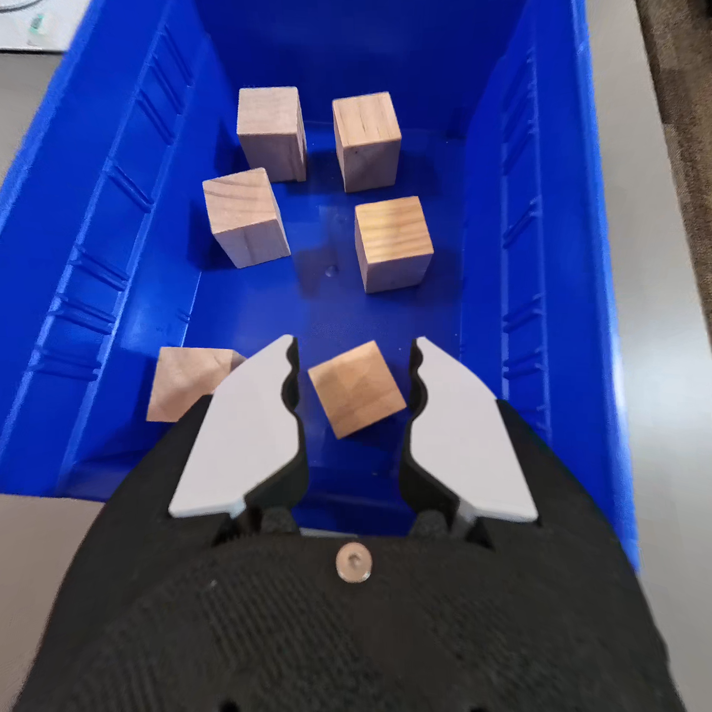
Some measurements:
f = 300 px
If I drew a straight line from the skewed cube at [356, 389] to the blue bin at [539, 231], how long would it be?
~0.110 m

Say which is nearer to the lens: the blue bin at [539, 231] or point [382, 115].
Looks like the blue bin at [539, 231].

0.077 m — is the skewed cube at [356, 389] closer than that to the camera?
nope

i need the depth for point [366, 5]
About 0.175 m from the camera.

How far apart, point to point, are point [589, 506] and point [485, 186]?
About 0.190 m.

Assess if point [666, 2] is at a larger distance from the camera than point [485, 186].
yep

